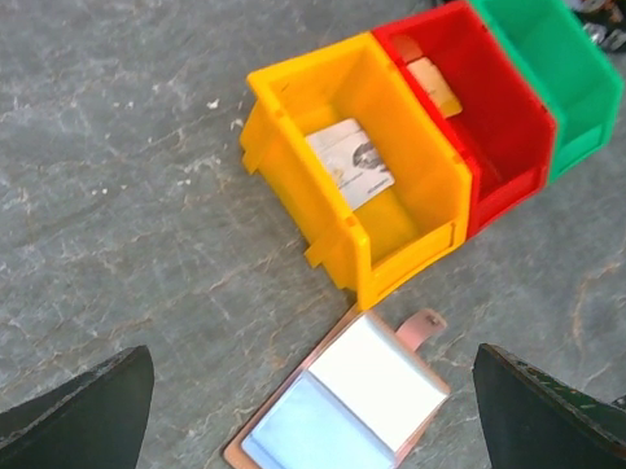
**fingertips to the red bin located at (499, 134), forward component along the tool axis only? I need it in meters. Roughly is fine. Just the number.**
0.36

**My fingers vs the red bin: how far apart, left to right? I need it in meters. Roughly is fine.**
right by 0.17

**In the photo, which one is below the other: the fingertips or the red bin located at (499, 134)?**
the fingertips

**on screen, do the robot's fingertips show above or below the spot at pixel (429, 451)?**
above

